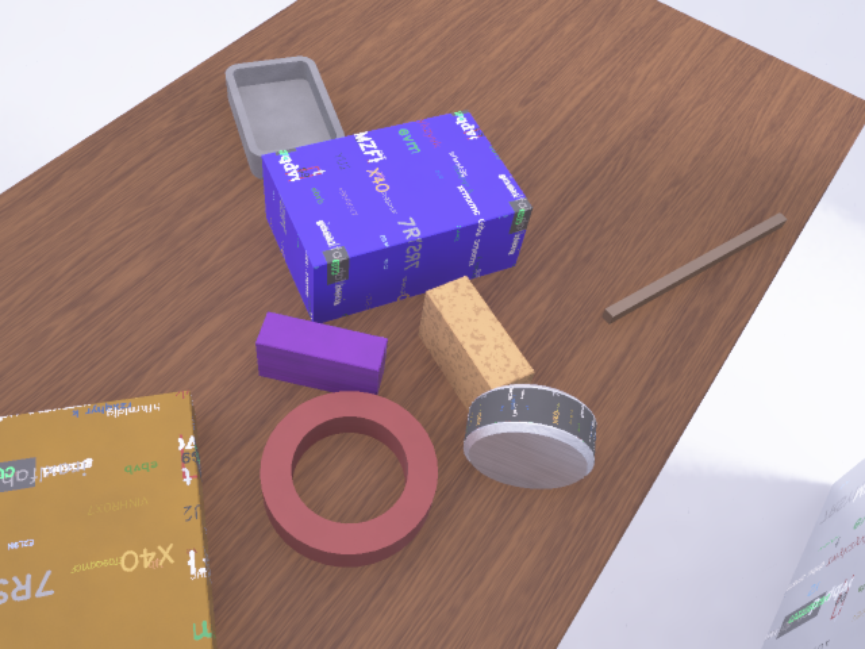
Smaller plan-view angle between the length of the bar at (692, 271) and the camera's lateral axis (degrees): 35
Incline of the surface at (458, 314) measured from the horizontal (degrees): 0
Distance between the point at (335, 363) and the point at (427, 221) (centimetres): 13
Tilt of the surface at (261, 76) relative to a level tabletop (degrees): 89
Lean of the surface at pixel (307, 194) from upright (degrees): 90
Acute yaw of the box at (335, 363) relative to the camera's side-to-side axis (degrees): 11
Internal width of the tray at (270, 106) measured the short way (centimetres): 7
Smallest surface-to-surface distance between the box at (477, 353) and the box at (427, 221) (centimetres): 3
